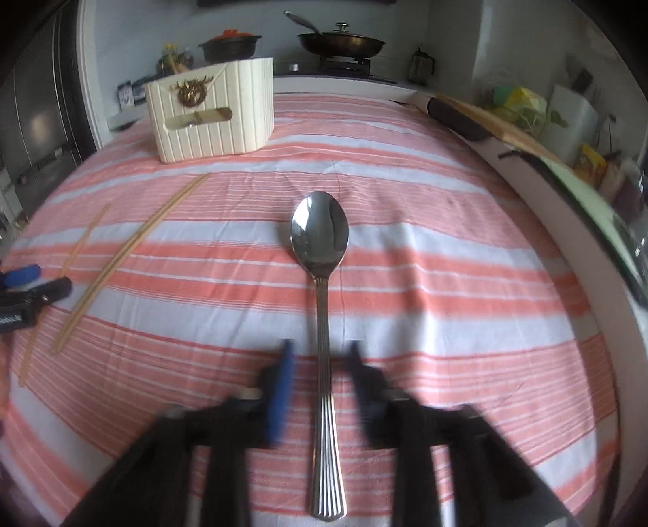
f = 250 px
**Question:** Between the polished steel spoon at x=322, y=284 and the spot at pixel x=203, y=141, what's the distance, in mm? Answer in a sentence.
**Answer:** That's roughly 251 mm.

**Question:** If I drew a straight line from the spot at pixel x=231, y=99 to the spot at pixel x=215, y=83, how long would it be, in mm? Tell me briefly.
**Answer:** 30 mm or so.

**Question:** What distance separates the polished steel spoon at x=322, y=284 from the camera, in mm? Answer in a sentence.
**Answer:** It's roughly 152 mm from the lens.

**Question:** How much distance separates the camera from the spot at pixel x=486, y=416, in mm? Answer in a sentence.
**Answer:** It's roughly 101 mm from the lens.

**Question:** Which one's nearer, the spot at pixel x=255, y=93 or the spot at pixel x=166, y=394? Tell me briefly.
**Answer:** Should be the spot at pixel x=166, y=394.

